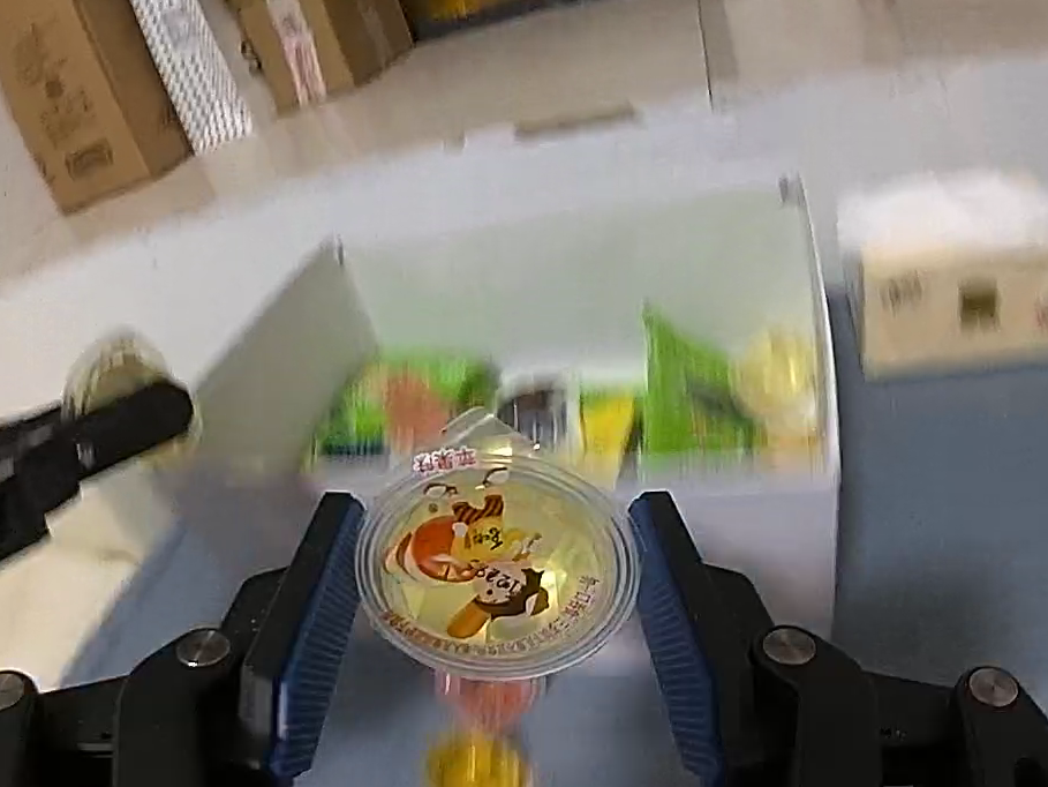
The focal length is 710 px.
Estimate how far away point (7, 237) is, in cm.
82.6
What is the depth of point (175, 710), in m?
0.06
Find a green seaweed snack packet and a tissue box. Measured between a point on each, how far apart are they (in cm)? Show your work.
Green seaweed snack packet: at (397, 404), depth ≈ 41.8 cm
Tissue box: at (966, 268), depth ≈ 29.7 cm
Gap across the image ≈ 30.3 cm
Depth gap = 41.8 - 29.7 = 12.1 cm
Straight-line distance = √(gap across the image² + depth gap²) = √(30.3² + 12.1²) = 32.6 cm
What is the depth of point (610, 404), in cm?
37.8
